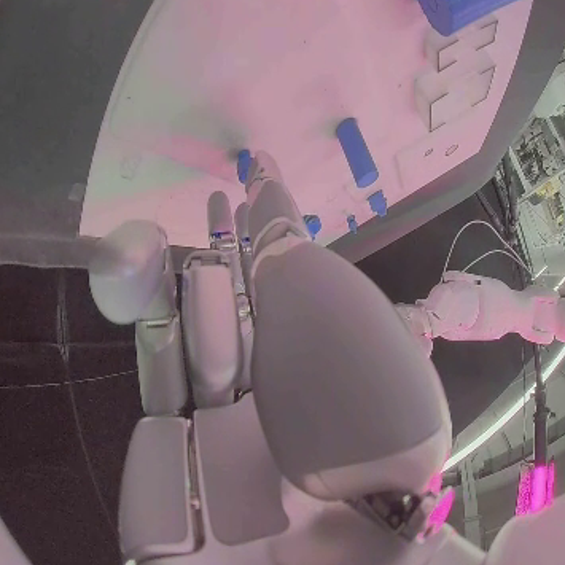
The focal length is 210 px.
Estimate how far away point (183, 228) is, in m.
0.20
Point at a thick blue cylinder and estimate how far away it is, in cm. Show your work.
Location: (358, 156)
Endpoints: (343, 122), (369, 183)
Size in pixels = √((369 - 343)² + (183 - 122)²) = 66 px
Actual size ≈ 4.1 cm
Distance from the camera = focal length × actual size / size in pixels = 210 × 4.1 / 66 = 13.0 cm
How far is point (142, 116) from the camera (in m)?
0.08
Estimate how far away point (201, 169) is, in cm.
13.7
